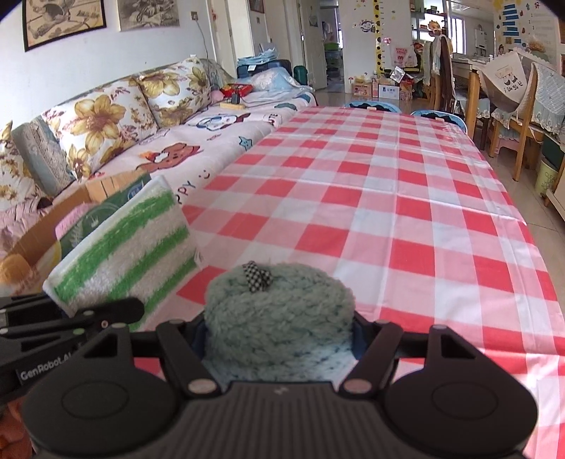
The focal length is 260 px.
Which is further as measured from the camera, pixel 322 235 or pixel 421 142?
pixel 421 142

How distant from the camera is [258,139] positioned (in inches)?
40.26

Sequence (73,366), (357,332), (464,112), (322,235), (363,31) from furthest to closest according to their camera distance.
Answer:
(363,31), (464,112), (322,235), (357,332), (73,366)

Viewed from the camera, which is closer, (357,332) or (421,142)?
(357,332)

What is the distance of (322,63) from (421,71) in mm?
1976

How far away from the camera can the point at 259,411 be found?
0.157 feet

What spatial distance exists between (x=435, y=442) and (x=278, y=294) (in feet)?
0.283

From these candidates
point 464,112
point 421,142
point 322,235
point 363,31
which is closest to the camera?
point 322,235

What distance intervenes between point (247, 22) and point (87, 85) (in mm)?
2201

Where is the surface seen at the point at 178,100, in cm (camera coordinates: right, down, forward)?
(-56.6, -81.3, 121.1)

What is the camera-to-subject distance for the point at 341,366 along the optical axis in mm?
101

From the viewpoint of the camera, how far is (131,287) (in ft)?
0.558

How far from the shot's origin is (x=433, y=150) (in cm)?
52.9

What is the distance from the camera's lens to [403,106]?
119.02 inches

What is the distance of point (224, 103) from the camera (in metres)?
1.454

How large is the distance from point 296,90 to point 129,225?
70.01 inches

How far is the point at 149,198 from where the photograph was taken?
0.179 metres

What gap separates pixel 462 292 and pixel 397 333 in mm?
217

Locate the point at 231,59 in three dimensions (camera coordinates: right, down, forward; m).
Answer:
(-0.583, -2.212, 2.490)

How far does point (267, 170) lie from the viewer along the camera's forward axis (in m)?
0.491

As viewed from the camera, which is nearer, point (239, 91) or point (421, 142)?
point (421, 142)

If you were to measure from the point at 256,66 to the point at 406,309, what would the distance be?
2.069 metres

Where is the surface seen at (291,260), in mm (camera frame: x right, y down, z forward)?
(12, 14, 299)
